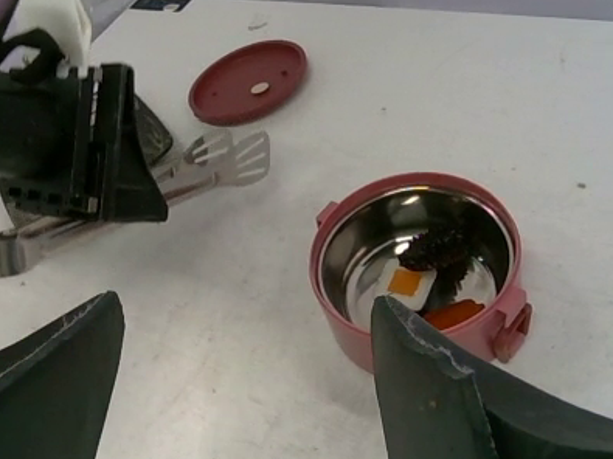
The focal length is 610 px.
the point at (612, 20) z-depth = 63.3 centimeters
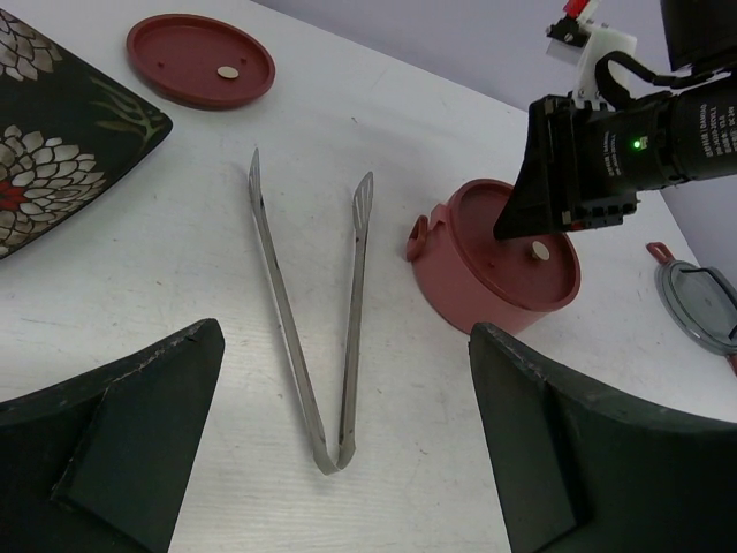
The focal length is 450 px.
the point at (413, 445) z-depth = 35.0 centimeters
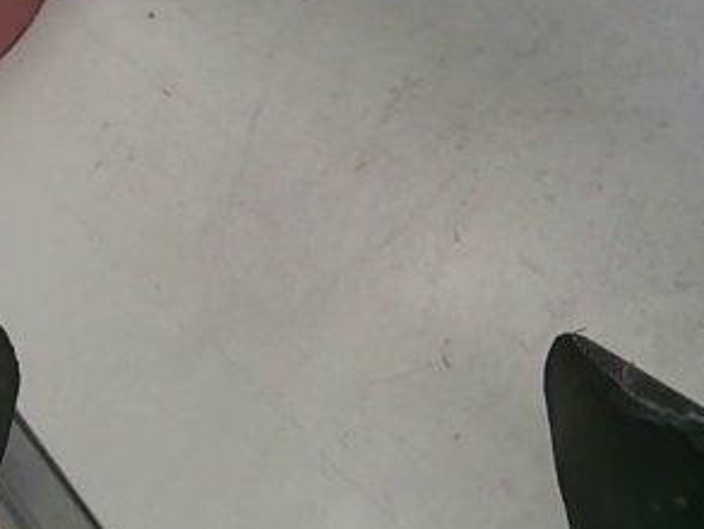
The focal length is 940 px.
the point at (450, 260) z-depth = 41.5 centimeters
